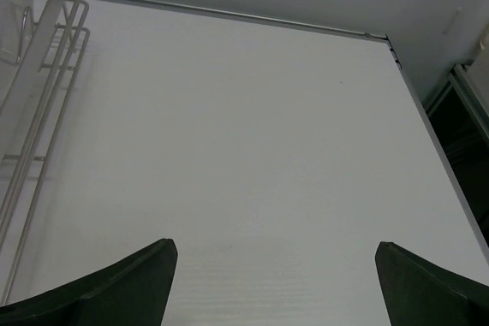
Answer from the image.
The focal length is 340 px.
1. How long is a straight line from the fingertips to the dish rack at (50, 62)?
339 mm in a straight line.
